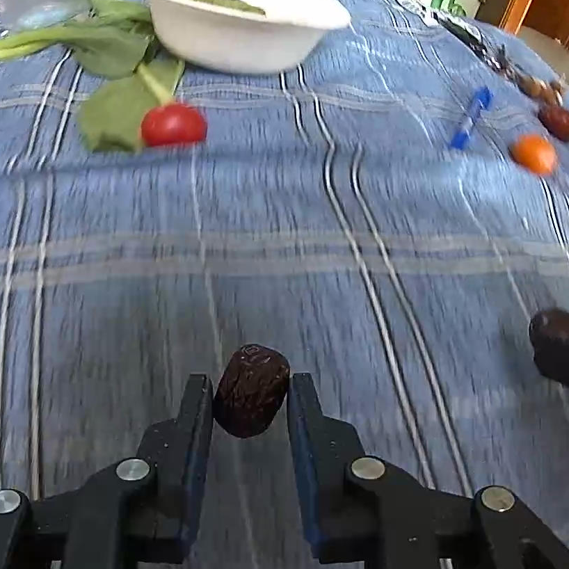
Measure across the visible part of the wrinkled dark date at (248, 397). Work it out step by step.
Actual size ≈ 2.8 cm
Edge pixels: (230, 435), (272, 348)
Size in pixels = sqrt((272 - 230)^2 + (435 - 348)^2) = 97 px
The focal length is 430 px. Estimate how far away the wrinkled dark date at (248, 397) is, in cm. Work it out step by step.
Distance from the camera = focal length * actual size / size in pixels = 430 * 2.8 / 97 = 12.4 cm
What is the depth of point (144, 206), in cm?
19.0
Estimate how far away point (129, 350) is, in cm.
15.1
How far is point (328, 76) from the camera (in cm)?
28.2
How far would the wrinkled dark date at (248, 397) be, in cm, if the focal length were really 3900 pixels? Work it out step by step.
Distance from the camera = focal length * actual size / size in pixels = 3900 * 2.8 / 97 = 112.6 cm
